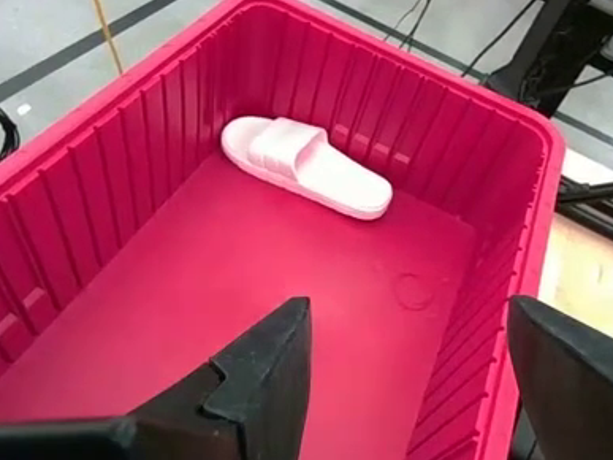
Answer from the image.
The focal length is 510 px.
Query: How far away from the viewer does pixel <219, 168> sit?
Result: About 69.2 centimeters.
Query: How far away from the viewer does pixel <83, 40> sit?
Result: About 213.2 centimeters.
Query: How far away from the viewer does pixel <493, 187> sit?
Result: About 64.3 centimeters.
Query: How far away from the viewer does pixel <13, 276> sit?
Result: About 45.1 centimeters.
